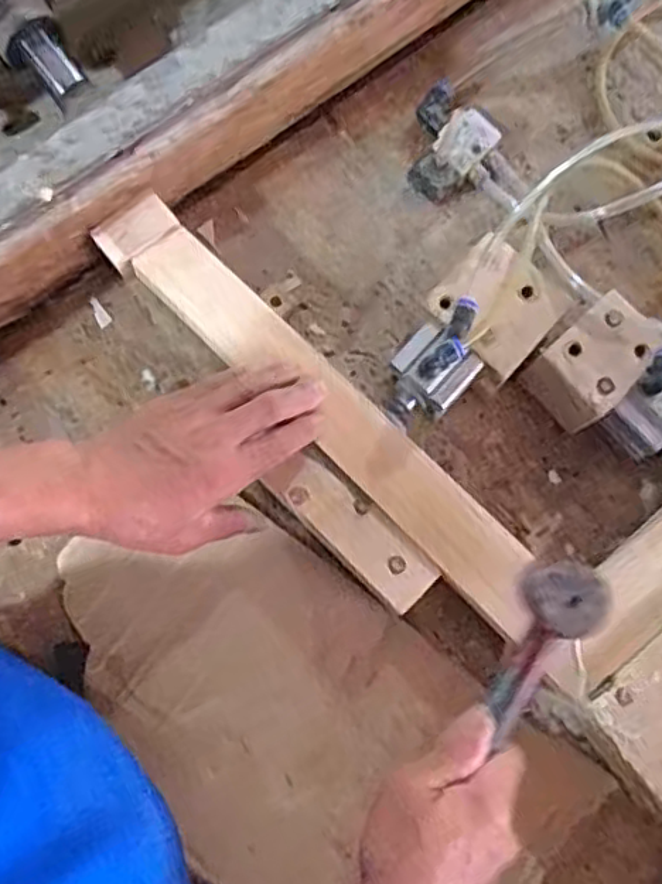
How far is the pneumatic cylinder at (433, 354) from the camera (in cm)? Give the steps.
Opposite edges: (477, 311), (385, 409)
Physical span ≈ 9.6 cm
Span in the image = √((477 - 385)² + (409 - 311)²) = 134 px
Focal length ≈ 810 px
Depth = focal length × physical span / span in the image = 810 × 9.6 / 134 = 58.0 cm
